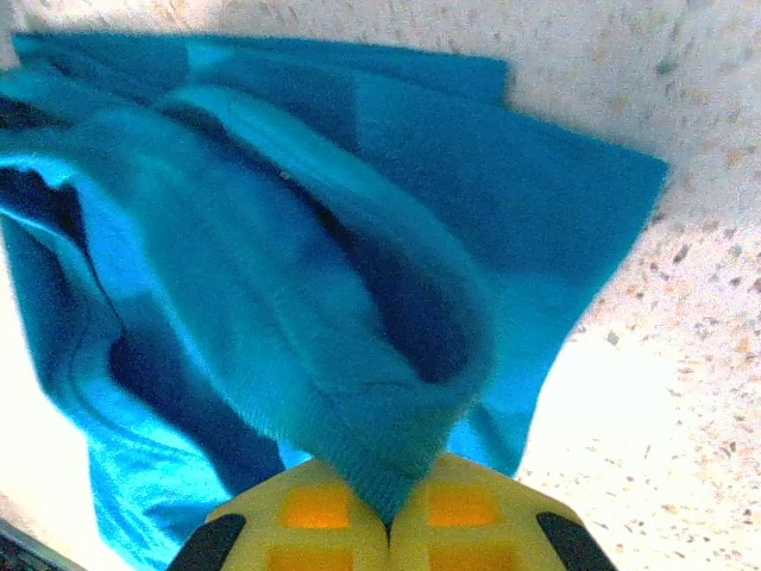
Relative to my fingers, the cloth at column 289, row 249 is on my left.
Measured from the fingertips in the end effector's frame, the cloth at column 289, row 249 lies 27 mm to the left, 26 mm up and 51 mm forward.
